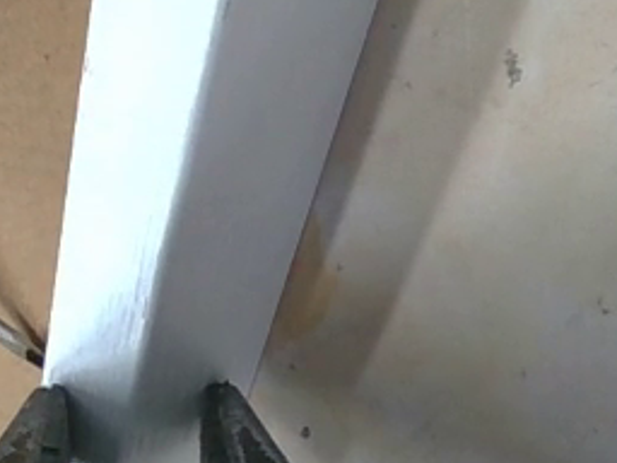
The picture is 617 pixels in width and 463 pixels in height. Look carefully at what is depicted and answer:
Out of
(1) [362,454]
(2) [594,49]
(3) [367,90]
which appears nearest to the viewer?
(2) [594,49]

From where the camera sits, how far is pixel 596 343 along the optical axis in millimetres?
112

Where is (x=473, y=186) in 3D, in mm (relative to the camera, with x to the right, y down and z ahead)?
(17, -5, 116)

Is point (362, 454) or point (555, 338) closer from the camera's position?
point (555, 338)

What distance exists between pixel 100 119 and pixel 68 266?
23 mm

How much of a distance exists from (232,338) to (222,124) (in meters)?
0.038

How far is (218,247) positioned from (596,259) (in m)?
0.042

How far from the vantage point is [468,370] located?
12.5 centimetres

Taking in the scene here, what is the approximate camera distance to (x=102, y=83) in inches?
4.45

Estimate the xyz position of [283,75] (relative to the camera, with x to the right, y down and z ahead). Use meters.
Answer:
(-0.003, -0.016, 0.111)

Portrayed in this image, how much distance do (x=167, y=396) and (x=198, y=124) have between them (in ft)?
0.144

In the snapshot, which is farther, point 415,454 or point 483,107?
point 415,454

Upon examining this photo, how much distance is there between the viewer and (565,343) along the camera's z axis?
0.377ft

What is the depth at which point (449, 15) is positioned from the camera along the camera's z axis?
0.111 metres

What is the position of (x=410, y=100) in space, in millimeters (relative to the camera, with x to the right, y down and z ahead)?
(11, -14, 118)

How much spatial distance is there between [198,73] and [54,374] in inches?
2.21

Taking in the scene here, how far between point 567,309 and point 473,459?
2.6 centimetres

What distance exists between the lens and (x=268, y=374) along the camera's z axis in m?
0.151

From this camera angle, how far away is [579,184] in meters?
0.108

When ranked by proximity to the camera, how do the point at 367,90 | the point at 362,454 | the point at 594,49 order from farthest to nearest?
the point at 362,454 → the point at 367,90 → the point at 594,49

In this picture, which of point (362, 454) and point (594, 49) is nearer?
point (594, 49)

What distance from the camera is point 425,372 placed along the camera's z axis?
0.130 meters

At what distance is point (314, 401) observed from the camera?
5.77 inches
